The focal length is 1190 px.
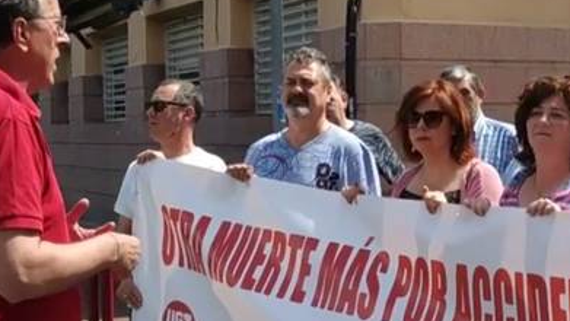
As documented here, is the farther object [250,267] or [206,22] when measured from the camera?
[206,22]

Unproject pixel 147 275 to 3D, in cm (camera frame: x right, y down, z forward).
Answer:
(-56, 47, 498)

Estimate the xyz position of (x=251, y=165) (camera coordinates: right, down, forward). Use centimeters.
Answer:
(-13, 2, 484)

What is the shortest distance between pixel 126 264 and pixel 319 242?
1280mm

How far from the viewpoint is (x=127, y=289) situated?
4878 millimetres

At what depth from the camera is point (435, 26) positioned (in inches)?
387

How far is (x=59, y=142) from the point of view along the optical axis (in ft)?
68.9

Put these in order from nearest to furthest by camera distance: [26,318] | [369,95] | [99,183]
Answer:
[26,318] < [369,95] < [99,183]

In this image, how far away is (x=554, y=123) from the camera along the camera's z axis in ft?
13.1

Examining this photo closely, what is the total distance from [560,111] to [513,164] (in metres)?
1.51

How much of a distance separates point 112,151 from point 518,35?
9018 mm

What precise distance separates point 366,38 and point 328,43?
0.77m

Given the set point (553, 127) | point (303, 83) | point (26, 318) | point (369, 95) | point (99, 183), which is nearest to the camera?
point (26, 318)

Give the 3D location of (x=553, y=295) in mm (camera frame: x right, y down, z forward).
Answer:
(788, 397, 3453)

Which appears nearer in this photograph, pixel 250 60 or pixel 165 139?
pixel 165 139

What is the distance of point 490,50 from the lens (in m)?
9.95

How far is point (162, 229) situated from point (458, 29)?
18.1 feet

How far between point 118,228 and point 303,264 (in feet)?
4.75

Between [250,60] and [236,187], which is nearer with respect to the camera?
[236,187]

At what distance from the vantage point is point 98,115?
63.9 ft

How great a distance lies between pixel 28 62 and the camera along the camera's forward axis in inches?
116

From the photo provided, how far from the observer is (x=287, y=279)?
4.31 metres

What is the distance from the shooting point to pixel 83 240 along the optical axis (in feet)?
10.4
